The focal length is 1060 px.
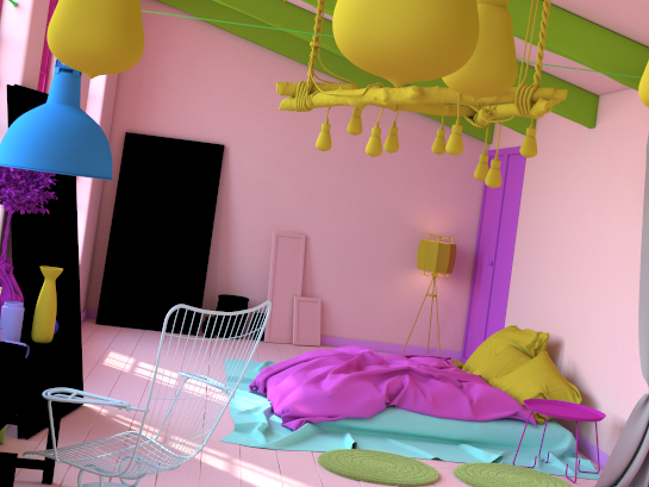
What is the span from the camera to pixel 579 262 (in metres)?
9.07

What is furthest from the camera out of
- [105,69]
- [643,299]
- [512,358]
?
[512,358]

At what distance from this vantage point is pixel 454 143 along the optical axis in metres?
5.94

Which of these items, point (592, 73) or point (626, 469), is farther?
point (592, 73)

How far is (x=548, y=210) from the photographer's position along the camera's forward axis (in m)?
10.1

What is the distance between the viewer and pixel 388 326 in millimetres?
12735

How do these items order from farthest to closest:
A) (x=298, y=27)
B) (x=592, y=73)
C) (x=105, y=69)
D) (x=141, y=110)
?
(x=141, y=110) > (x=298, y=27) > (x=592, y=73) > (x=105, y=69)

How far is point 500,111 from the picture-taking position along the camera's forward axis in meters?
6.31

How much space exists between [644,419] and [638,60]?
2.39m

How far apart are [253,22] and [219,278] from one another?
3.03m

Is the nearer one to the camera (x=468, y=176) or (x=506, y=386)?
(x=506, y=386)

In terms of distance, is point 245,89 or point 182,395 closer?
point 182,395

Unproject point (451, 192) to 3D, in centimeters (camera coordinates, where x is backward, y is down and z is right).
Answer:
(-1272, -62, 154)

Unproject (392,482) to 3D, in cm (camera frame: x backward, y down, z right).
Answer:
(-675, 150, 43)

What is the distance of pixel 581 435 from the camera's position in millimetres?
8564

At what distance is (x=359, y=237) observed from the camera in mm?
12641

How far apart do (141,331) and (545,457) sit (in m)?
5.34

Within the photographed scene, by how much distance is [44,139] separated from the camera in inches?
179

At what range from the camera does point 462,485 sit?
6987mm

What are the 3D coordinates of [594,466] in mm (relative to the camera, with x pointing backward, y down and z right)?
(-8053, 1680, 2046)

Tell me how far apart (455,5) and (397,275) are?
12.1 m

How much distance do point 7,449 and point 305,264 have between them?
644cm

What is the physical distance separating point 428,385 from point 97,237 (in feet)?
17.7
